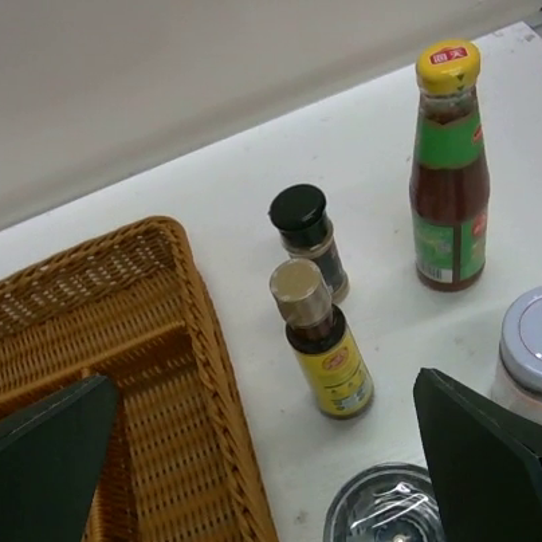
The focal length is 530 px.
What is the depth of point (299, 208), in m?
0.36
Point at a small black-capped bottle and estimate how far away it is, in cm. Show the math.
Position in the image: (297, 211)
Opposite edges: (287, 251), (333, 239)
Apparent size = √((333 - 287)² + (251 - 239)²) = 48 px
Actual size ≈ 3.4 cm
Distance = focal length · actual size / apparent size = 530 · 3.4 / 48 = 37.5 cm
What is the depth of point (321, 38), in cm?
56.5
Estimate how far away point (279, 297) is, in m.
0.27
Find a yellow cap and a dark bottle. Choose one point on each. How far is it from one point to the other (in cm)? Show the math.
Yellow cap: pixel (448, 63), depth ≈ 27.5 cm
Dark bottle: pixel (321, 338), depth ≈ 30.2 cm
Offset across the image ≈ 15.9 cm
Depth offset = 30.2 - 27.5 = 2.7 cm
Total distance = √(offset across the image² + depth offset²) = √(15.9² + 2.7²) = 16.1 cm
